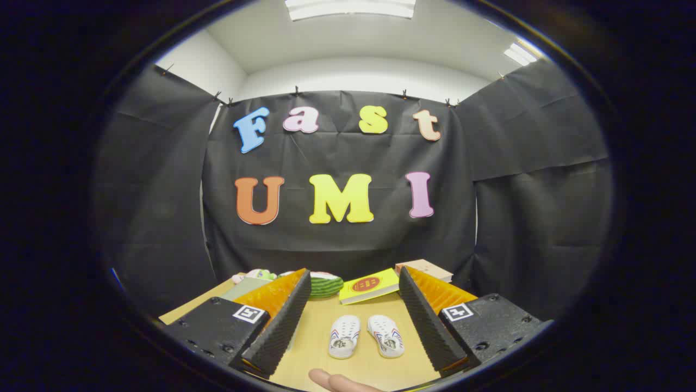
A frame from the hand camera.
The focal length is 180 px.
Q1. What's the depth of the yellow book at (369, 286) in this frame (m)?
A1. ~0.659 metres.

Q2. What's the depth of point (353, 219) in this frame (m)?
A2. ~0.968 metres.

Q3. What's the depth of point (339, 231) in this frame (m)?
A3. ~0.952 metres.

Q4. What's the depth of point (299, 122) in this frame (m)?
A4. ~1.042 metres.

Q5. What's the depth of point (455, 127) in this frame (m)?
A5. ~1.050 metres.

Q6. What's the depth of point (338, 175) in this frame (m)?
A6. ~1.004 metres.

